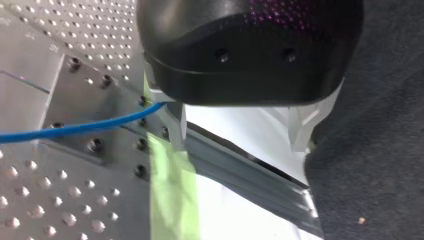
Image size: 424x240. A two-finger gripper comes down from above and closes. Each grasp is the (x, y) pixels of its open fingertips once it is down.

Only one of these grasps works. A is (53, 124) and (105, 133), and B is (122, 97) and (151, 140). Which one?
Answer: B

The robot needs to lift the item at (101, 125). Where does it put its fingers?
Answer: [[102, 106], [120, 142]]

